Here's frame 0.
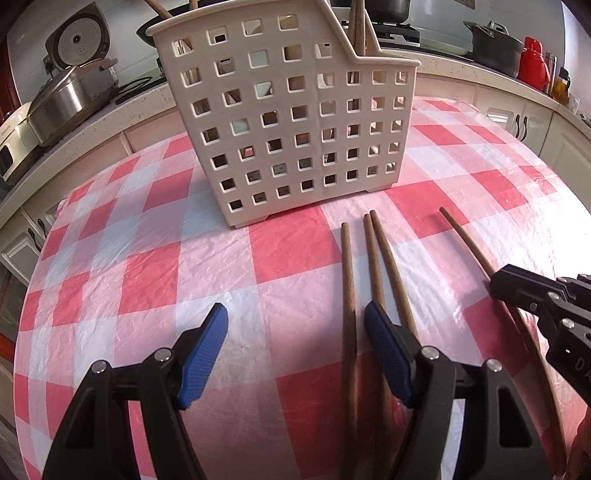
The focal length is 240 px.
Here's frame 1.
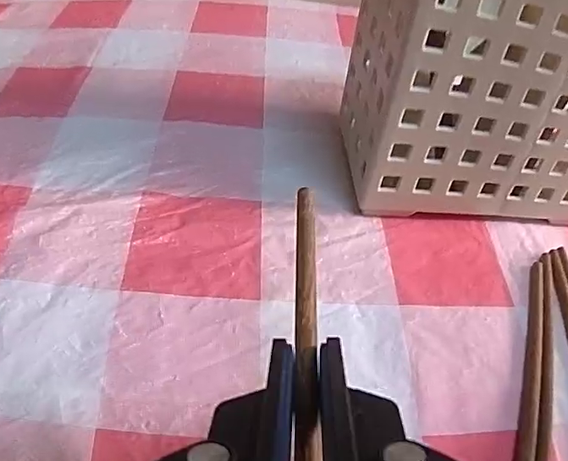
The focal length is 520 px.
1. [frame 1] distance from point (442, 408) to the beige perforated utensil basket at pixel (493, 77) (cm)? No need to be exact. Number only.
13
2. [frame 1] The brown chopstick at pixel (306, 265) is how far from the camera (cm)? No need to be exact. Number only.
16
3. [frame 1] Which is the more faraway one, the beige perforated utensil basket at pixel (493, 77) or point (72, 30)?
point (72, 30)
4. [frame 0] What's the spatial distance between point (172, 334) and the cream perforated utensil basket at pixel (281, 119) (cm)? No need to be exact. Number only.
14
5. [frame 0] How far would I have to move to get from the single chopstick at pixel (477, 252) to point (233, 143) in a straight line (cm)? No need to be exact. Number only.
17
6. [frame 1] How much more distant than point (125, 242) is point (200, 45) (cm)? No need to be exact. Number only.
13
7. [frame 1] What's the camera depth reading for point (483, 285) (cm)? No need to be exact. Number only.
22
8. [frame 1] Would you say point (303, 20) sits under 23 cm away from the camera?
nope
